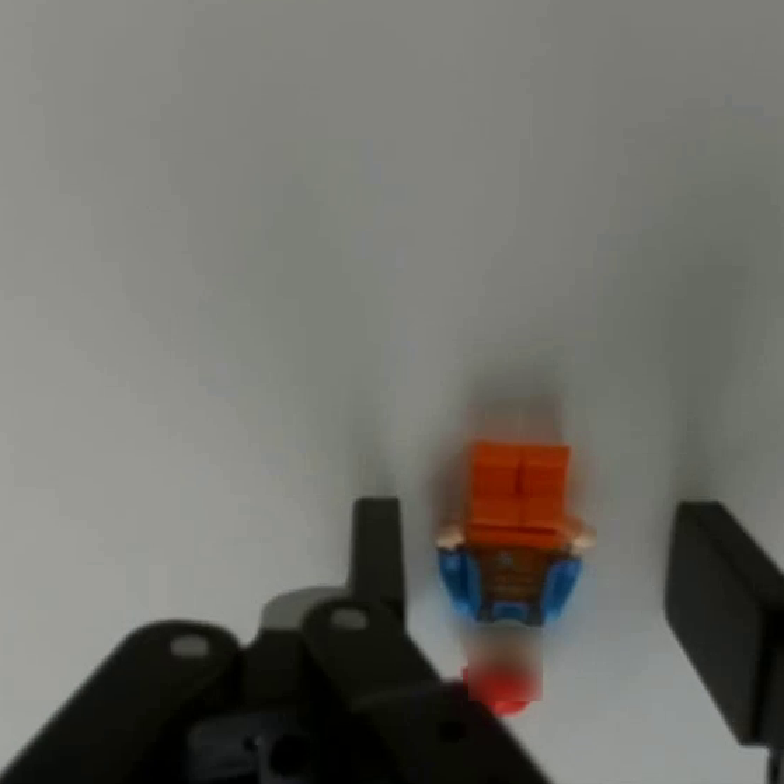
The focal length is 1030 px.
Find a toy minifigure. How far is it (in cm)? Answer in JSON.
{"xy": [515, 544], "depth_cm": 16.2}
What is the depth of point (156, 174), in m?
0.166
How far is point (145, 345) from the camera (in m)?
0.168
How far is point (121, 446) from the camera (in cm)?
17.0
